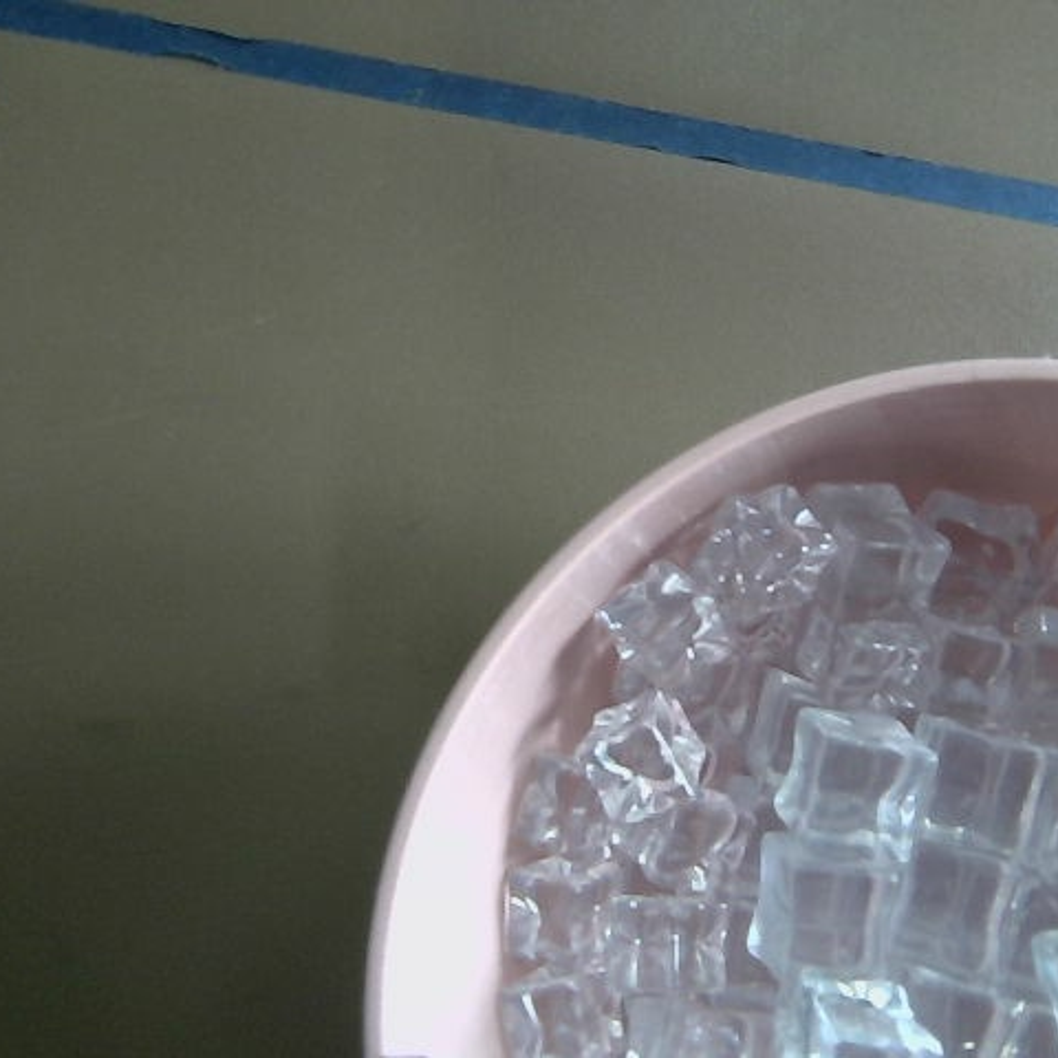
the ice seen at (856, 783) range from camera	20 cm
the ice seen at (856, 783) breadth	3 cm
